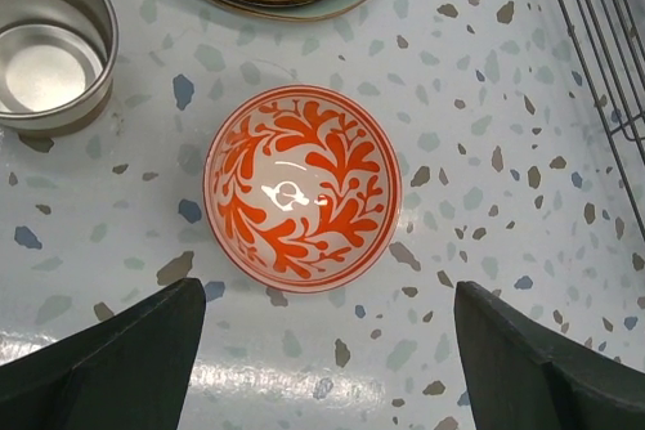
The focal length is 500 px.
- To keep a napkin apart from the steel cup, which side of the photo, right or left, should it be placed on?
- right
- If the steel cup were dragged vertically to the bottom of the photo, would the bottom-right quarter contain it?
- no
